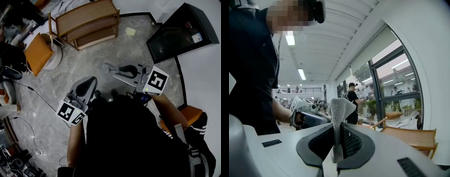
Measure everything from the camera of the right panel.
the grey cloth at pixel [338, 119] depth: 0.094m
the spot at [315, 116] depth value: 0.157m
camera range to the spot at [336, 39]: 1.595m
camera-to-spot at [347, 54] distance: 1.937m
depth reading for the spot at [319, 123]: 0.145m
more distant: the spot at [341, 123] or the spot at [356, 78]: the spot at [356, 78]
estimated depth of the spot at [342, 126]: 0.090m
